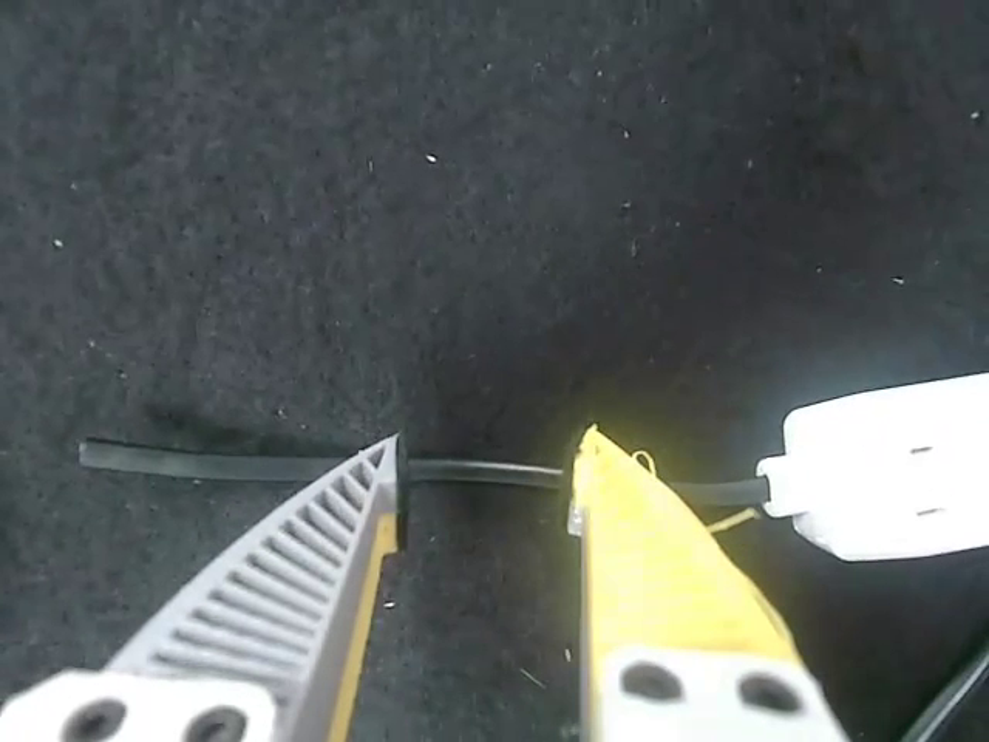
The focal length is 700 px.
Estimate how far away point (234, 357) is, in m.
0.14
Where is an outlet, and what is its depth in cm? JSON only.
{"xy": [904, 481], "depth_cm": 12.9}
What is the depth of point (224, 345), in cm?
13.9
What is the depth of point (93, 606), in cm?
14.1
